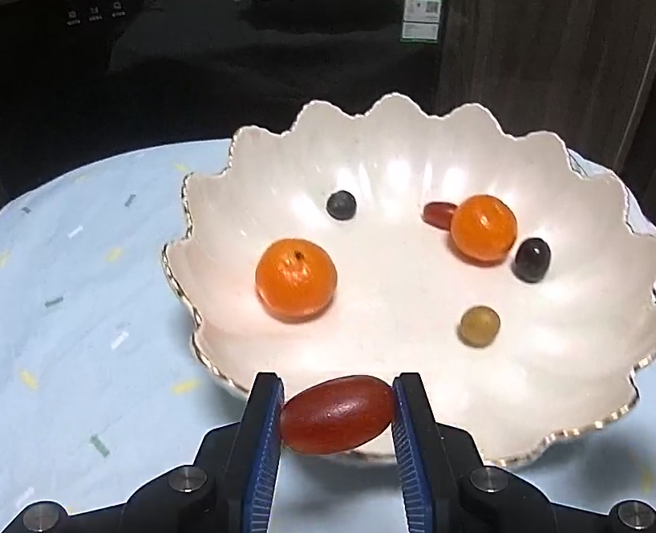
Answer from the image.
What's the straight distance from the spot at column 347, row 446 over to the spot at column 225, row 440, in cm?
3.2cm
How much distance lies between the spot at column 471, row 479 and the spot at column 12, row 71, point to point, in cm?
62.5cm
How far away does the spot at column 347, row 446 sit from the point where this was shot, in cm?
11.1cm
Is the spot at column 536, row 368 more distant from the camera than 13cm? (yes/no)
Yes
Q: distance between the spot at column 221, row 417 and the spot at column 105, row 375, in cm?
7.5cm
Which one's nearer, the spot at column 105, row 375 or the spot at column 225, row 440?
The spot at column 225, row 440
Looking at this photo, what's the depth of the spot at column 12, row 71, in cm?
47.2cm
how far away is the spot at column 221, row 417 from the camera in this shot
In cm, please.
24.7cm
